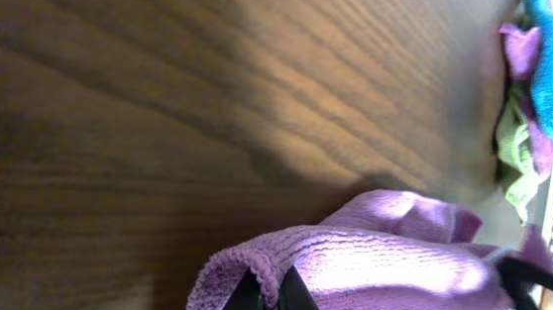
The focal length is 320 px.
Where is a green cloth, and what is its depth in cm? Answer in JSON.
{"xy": [519, 176], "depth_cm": 37.0}
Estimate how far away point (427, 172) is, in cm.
24.7
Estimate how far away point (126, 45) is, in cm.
8.6
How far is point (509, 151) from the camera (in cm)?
35.4
